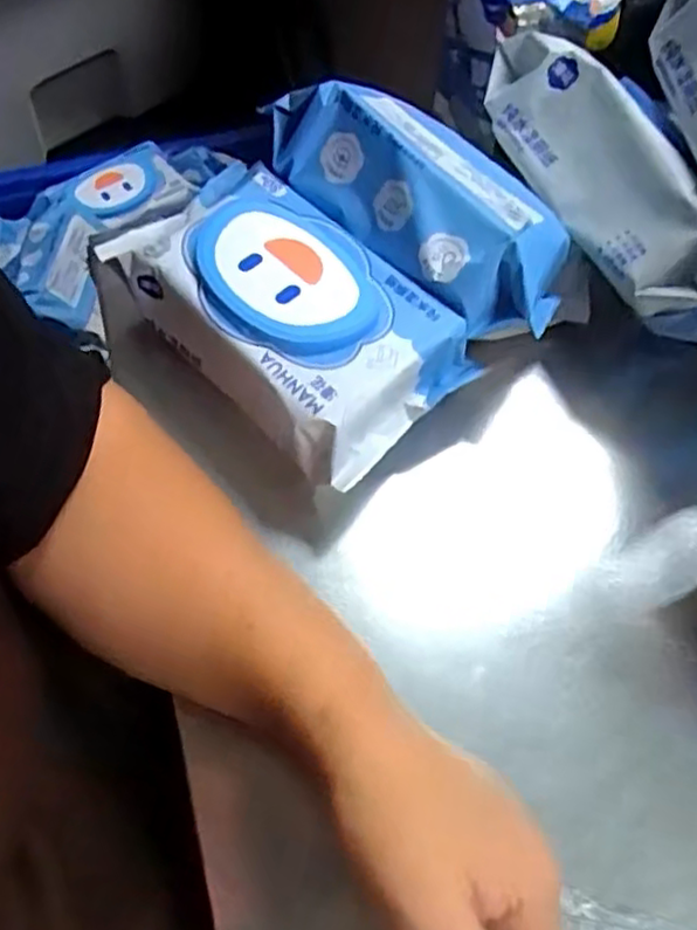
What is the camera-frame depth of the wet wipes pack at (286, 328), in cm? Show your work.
Edge pixels: (128, 231), (368, 472)
True span parallel to the image plane ≈ 18.7 cm
Span in pixels = √((368 − 128)² + (472 − 231)²) = 340 px
Focal length ≈ 800 px
Distance from the camera = focal length × true span ÷ span in pixels = 800 × 18.7 ÷ 340 = 44.0 cm
